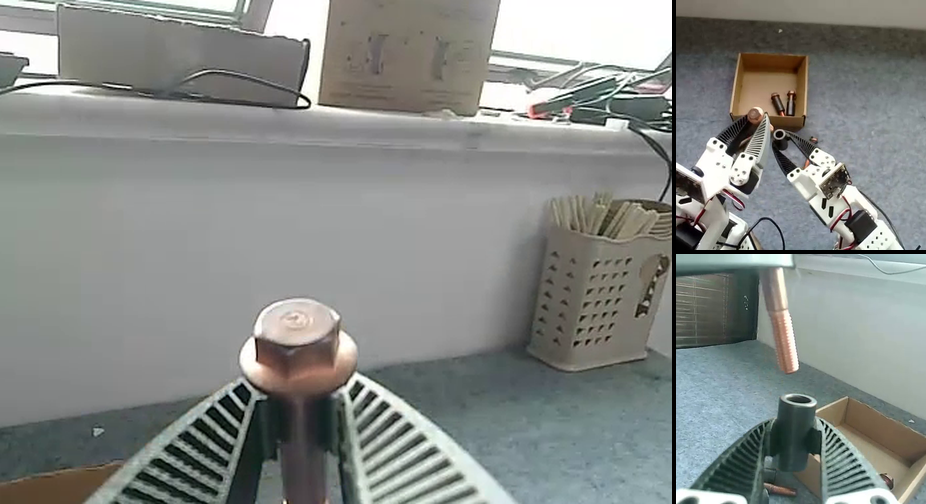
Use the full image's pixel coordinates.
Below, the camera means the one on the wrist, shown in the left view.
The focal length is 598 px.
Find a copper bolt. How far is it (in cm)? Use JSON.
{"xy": [300, 427], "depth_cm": 12.1}
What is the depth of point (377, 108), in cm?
54.3
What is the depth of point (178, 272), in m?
0.514
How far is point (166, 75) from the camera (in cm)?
42.9
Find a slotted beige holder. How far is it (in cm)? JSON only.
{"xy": [599, 292], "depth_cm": 64.4}
